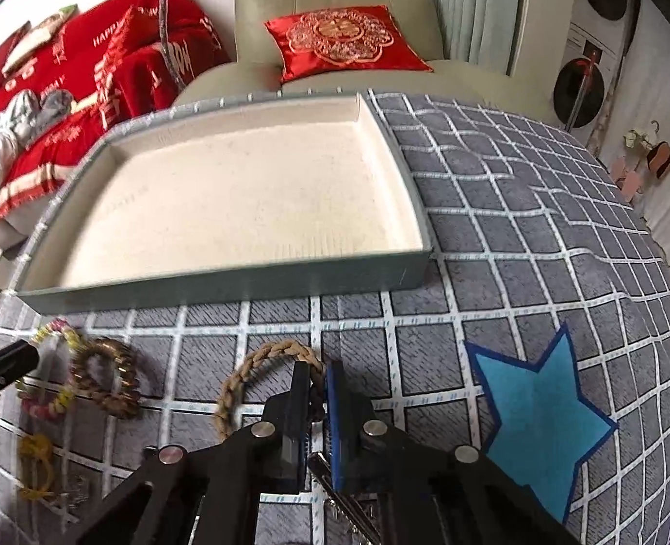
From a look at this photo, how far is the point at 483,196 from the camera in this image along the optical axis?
0.22 metres

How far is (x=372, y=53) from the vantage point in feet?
2.14

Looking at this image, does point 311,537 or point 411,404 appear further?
point 411,404

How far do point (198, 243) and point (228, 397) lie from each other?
10.6cm

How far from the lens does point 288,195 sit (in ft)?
0.69

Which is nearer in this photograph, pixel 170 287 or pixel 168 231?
pixel 170 287

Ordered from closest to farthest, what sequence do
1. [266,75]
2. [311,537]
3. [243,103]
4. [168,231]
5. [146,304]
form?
1. [311,537]
2. [146,304]
3. [168,231]
4. [243,103]
5. [266,75]

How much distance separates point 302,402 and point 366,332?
0.238 ft

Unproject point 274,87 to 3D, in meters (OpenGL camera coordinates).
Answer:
(-0.138, 0.457, -0.622)

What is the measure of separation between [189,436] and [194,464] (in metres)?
0.08

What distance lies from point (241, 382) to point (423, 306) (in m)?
0.10

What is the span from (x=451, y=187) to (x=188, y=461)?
0.24m

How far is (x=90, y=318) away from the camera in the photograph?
0.15 metres

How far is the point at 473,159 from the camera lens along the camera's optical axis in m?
0.25

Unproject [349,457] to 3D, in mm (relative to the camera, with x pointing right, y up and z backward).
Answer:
(4, -46, -64)

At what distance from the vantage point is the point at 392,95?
330mm

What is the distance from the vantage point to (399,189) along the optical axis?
18.6 cm

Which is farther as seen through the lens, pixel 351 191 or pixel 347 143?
pixel 347 143

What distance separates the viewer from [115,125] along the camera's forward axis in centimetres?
59.4

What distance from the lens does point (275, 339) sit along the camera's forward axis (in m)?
0.15

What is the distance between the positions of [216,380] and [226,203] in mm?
130

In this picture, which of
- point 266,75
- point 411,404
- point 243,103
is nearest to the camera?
point 411,404

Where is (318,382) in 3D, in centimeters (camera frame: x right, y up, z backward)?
(-0.7, -4.5, -11.8)
